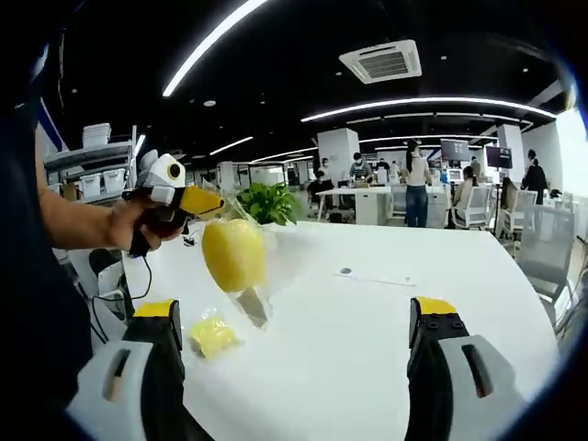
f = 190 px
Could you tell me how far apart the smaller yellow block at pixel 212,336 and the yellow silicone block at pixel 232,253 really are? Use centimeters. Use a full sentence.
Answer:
In the real scene, the smaller yellow block at pixel 212,336 and the yellow silicone block at pixel 232,253 are separated by 28.0 cm, point to point.
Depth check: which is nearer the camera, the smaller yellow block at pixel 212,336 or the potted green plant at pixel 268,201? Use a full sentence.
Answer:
When the smaller yellow block at pixel 212,336 and the potted green plant at pixel 268,201 are compared by distance to the camera, the closer is the smaller yellow block.
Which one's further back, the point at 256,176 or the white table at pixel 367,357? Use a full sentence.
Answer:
From the camera's viewpoint, the farther of the point at 256,176 and the white table at pixel 367,357 is the point at 256,176.
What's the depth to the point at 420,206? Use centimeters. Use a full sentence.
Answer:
The range from the camera to the point at 420,206 is 228.1 cm.
